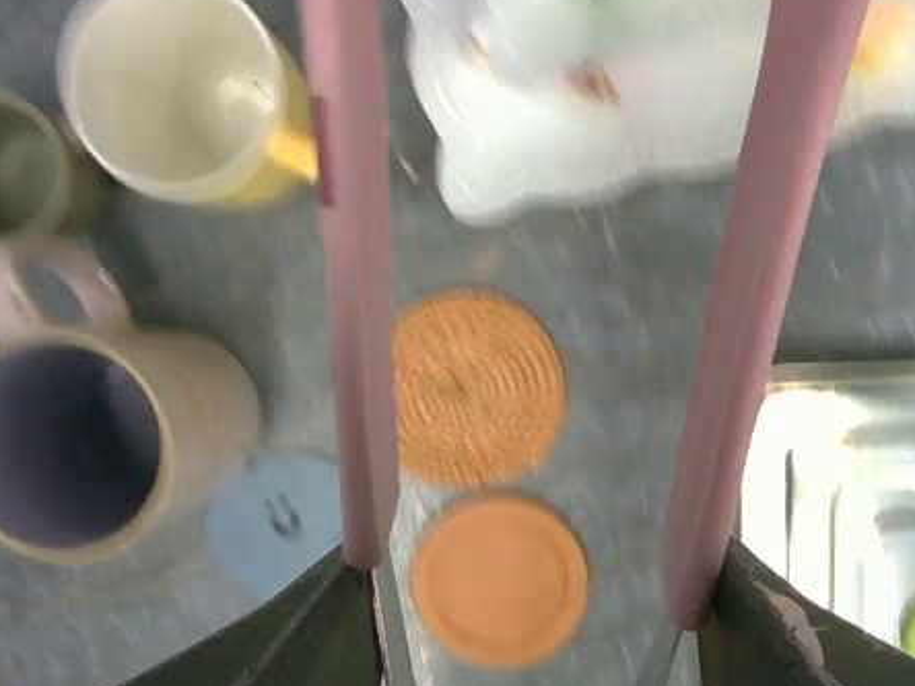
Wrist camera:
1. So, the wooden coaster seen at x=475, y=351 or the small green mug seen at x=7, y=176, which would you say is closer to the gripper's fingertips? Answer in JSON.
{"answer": "wooden coaster"}
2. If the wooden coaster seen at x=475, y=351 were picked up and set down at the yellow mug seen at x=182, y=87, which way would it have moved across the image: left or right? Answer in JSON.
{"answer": "left"}
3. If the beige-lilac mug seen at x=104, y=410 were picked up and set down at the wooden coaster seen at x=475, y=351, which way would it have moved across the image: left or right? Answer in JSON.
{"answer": "right"}
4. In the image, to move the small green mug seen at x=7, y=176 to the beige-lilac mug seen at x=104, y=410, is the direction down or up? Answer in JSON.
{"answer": "down"}
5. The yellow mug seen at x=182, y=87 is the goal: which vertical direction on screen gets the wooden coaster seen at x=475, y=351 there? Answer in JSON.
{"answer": "up"}
